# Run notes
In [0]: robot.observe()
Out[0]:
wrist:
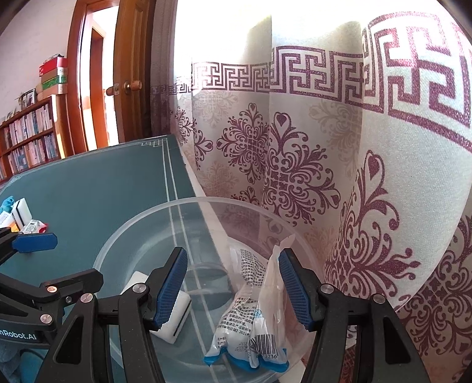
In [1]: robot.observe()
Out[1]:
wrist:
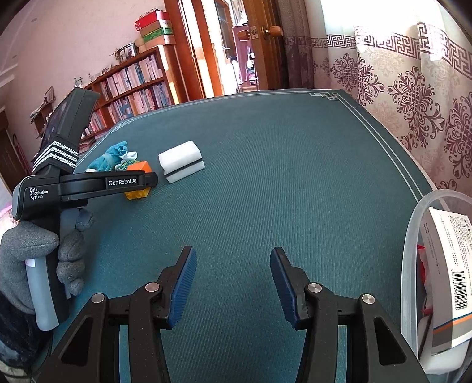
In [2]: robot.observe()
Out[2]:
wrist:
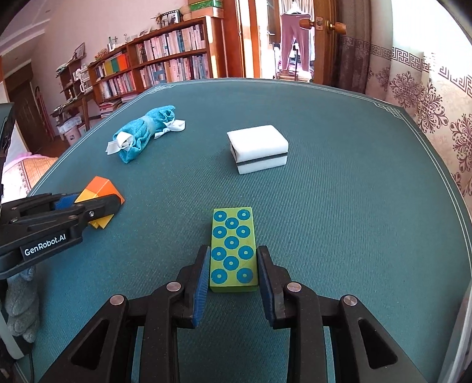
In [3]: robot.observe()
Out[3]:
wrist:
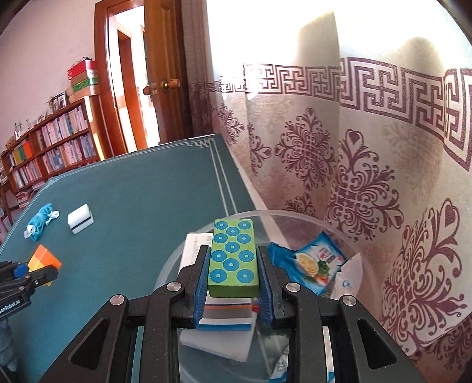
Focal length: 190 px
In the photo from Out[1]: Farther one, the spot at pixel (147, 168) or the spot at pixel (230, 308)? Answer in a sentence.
Given the spot at pixel (147, 168) and the spot at pixel (230, 308), the farther one from the lens is the spot at pixel (147, 168).

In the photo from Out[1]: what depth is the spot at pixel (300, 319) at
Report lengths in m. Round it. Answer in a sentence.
The camera sees the spot at pixel (300, 319) at a depth of 0.06 meters.

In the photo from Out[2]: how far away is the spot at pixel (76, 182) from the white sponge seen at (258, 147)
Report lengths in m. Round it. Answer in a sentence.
The spot at pixel (76, 182) lies at a distance from the white sponge seen at (258, 147) of about 0.27 meters.

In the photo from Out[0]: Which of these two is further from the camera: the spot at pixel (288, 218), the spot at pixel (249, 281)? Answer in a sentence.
Of the pair the spot at pixel (288, 218) and the spot at pixel (249, 281), the one farther out is the spot at pixel (288, 218).

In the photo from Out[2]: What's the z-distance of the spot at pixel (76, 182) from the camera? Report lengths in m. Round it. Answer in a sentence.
The spot at pixel (76, 182) lies at roughly 0.22 meters from the camera.

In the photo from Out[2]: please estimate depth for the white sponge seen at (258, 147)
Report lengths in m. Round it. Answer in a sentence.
Looking through the camera, the white sponge seen at (258, 147) is about 0.17 meters away.

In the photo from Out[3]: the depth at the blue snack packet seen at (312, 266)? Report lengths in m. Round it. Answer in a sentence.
The blue snack packet seen at (312, 266) is at a depth of 0.15 meters.

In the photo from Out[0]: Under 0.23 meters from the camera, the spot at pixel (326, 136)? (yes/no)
yes

